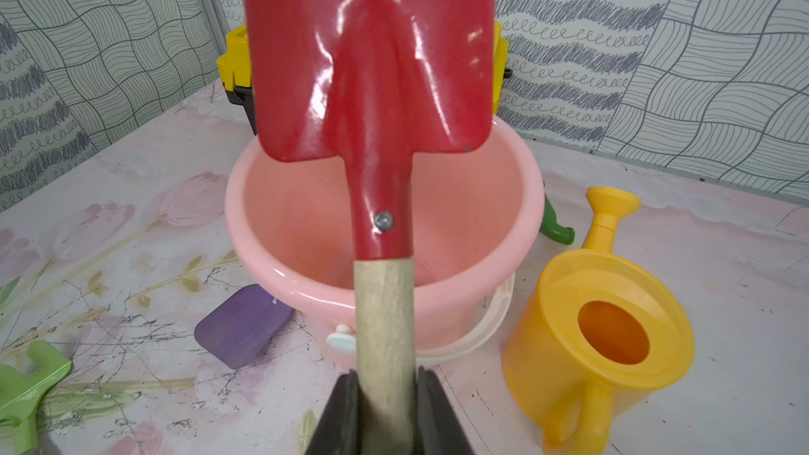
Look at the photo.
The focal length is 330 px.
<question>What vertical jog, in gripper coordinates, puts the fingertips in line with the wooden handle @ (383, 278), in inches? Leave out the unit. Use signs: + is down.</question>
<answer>-1.3</answer>
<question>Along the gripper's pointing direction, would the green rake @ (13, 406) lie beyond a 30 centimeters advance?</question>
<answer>No</answer>
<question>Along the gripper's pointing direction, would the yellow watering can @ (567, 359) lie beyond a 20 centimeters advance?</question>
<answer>No</answer>
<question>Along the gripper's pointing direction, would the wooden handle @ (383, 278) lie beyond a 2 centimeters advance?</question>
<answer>No</answer>
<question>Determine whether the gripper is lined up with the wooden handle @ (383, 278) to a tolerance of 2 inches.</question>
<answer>Yes</answer>
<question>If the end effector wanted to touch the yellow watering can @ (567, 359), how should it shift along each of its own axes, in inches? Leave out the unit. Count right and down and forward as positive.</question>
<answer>(4.6, 3.6, 3.5)</answer>
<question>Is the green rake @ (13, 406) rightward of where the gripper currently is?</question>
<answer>No</answer>
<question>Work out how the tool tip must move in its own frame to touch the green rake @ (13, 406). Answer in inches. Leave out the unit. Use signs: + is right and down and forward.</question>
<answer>(-13.3, 7.9, 5.0)</answer>
